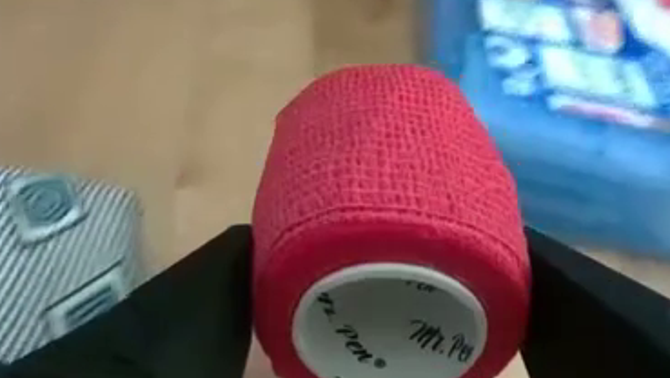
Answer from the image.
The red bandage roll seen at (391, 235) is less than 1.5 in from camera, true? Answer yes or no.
no

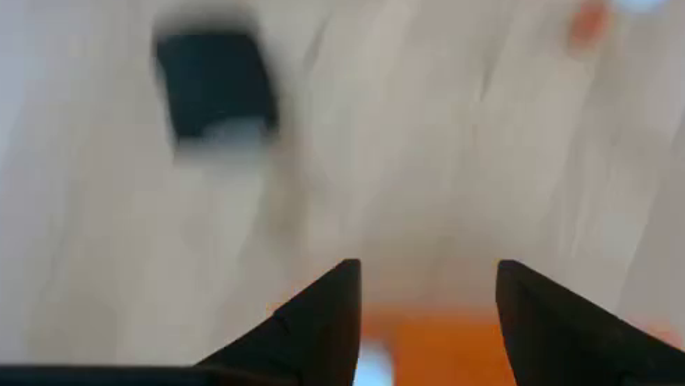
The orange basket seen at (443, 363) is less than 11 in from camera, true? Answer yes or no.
yes

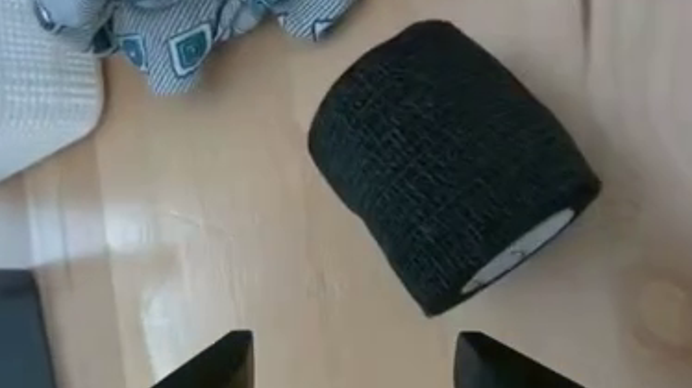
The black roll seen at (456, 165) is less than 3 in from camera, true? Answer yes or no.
no

